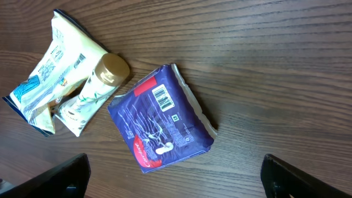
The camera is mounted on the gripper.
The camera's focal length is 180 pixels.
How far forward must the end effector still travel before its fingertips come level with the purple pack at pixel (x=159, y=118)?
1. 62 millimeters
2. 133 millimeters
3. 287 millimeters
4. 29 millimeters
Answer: 2.
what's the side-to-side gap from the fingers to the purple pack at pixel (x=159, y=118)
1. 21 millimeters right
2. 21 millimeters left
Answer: 2.
